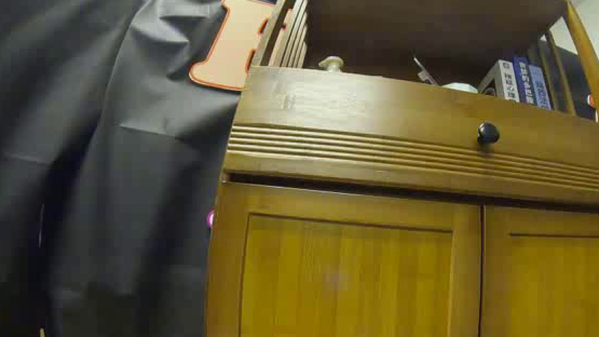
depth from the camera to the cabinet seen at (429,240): 12.3 in.
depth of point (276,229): 12.6 in.
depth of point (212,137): 28.9 in.
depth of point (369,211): 12.7 in.
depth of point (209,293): 11.8 in.
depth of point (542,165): 12.7 in.
